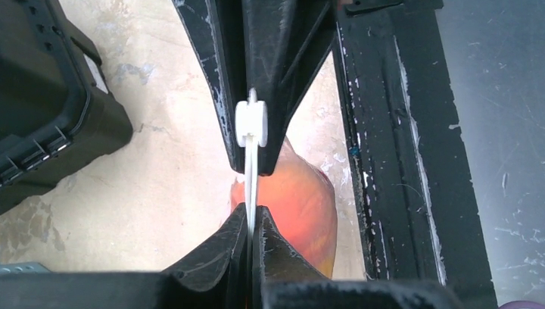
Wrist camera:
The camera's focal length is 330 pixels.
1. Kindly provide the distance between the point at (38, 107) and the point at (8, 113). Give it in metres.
0.021
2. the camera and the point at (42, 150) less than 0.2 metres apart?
no
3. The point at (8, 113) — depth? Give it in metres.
0.266
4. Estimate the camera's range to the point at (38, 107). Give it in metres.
0.279
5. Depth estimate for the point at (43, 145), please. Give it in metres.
0.307
